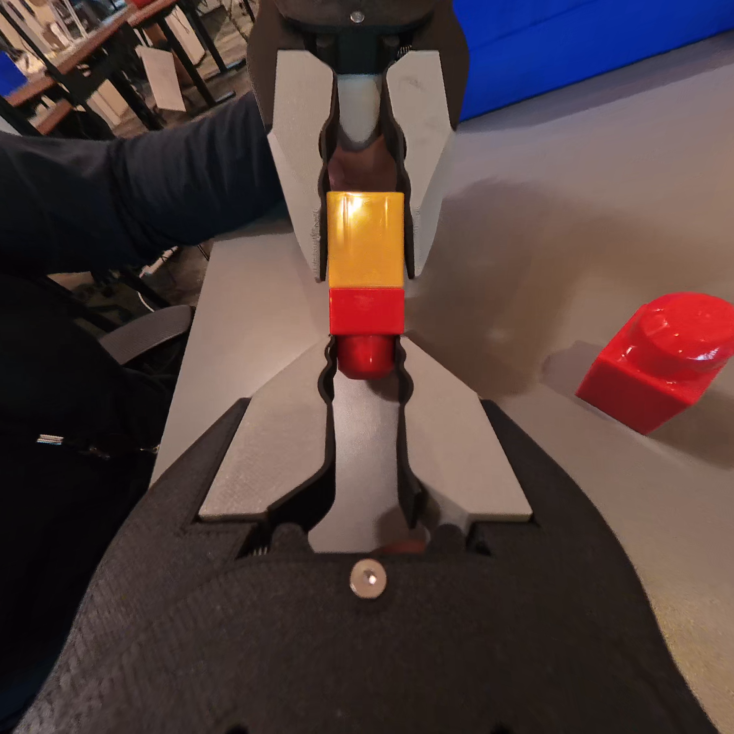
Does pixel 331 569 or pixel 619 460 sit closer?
pixel 331 569

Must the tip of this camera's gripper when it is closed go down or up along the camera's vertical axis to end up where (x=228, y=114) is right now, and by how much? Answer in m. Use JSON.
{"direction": "up", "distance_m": 0.196}

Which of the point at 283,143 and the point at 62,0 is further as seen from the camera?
the point at 62,0

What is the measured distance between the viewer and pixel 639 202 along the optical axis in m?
0.193

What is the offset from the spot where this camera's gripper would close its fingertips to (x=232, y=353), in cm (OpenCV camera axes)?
(-10.5, 0.4, 9.0)

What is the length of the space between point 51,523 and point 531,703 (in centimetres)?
35.7

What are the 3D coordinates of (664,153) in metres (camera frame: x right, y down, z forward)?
(0.199, -0.143, 0.206)

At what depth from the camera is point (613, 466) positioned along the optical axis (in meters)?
0.133

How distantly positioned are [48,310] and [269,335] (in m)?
0.240

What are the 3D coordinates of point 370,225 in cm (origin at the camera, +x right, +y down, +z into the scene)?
(0.1, -5.7, 12.4)

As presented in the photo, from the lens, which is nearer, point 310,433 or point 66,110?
point 310,433

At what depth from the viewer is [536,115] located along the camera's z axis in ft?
0.879

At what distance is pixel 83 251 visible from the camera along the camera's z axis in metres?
0.306

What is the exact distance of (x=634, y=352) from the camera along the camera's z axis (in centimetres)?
11.3

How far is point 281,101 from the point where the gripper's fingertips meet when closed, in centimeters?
10.6

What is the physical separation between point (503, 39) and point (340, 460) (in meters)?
0.338

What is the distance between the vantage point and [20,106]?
1.378 meters

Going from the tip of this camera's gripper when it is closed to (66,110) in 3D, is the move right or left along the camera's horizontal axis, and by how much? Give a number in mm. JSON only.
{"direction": "left", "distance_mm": 1294}

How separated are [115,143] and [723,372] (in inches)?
18.41

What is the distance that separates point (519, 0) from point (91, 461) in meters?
0.504

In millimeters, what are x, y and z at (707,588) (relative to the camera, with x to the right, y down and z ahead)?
(120, 78, 108)

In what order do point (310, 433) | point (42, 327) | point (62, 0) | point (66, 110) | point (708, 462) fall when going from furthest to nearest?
point (62, 0)
point (66, 110)
point (42, 327)
point (708, 462)
point (310, 433)

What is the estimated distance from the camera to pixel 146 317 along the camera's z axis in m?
0.519

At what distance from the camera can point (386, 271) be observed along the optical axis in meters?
0.127

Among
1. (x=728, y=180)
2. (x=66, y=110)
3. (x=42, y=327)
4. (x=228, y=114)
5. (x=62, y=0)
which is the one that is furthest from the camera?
(x=62, y=0)

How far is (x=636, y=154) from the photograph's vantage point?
0.213 meters

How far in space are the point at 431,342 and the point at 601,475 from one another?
0.105m
